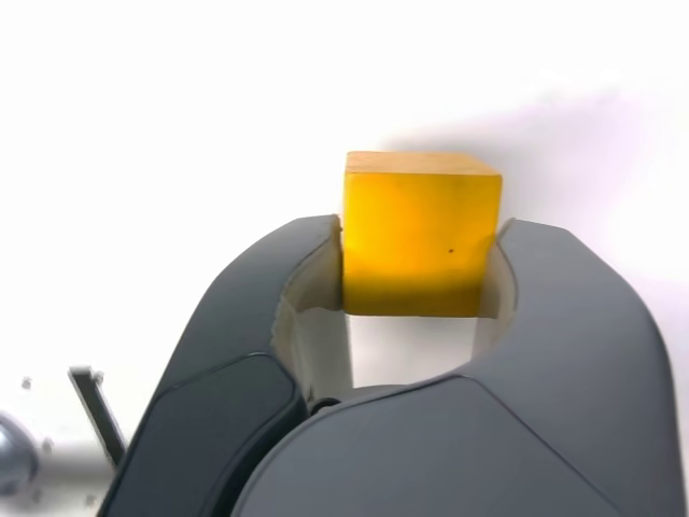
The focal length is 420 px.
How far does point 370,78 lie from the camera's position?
0.758ft

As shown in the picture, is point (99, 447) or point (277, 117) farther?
point (99, 447)

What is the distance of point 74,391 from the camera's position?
338 millimetres

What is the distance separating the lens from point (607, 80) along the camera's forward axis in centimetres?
22.2

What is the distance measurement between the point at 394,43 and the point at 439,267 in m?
0.163

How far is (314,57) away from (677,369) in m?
0.312

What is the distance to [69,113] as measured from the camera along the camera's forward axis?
0.252 meters

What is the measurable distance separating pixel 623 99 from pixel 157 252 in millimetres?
295

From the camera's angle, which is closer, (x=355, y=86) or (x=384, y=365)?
(x=355, y=86)

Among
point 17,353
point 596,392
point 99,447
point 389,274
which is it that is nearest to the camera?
point 596,392

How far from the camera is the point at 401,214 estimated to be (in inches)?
4.22

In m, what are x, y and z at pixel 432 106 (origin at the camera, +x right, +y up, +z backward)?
(0.051, 0.085, -0.234)

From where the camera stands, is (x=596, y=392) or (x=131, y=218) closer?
(x=596, y=392)

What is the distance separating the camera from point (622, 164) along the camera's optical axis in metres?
0.237

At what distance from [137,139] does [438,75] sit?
182 millimetres

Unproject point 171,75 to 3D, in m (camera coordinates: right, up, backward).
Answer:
(-0.097, 0.105, -0.239)

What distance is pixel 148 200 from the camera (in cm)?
27.0

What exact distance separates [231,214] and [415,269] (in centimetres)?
18.4

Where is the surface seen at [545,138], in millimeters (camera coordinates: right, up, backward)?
(115, 68, -236)

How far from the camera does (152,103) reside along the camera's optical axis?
0.808ft

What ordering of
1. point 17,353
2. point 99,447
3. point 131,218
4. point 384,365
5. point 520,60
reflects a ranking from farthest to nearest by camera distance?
point 99,447 > point 17,353 > point 384,365 > point 131,218 > point 520,60

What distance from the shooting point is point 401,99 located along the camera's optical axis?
23.4cm

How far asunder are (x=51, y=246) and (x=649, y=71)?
380mm
